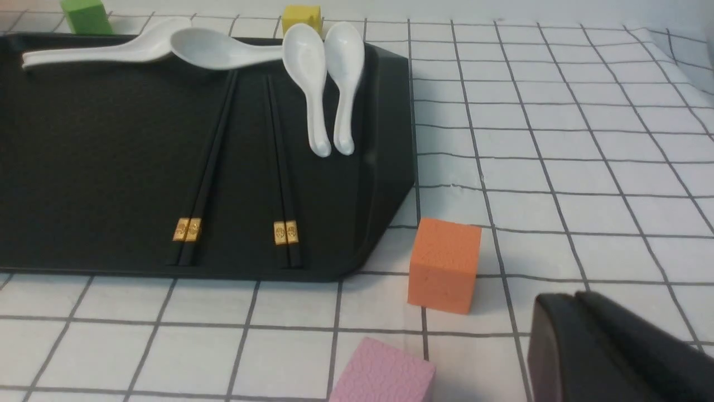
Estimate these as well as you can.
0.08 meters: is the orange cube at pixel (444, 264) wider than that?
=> no
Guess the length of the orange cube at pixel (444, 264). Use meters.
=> 0.046
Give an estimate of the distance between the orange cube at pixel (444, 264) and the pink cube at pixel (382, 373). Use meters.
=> 0.064
